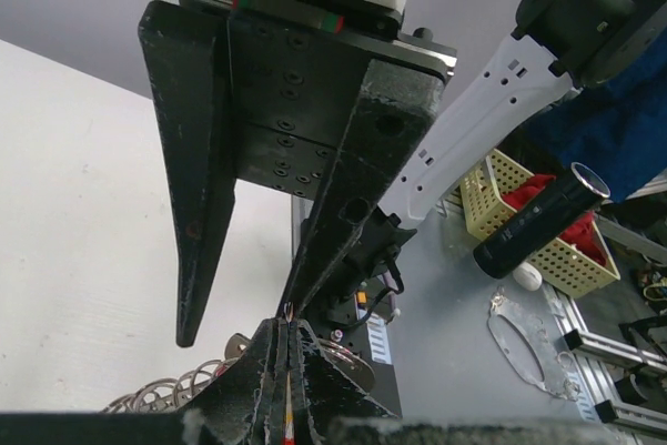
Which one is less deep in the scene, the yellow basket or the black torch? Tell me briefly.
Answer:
Should be the black torch.
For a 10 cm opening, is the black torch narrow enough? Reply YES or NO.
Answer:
YES
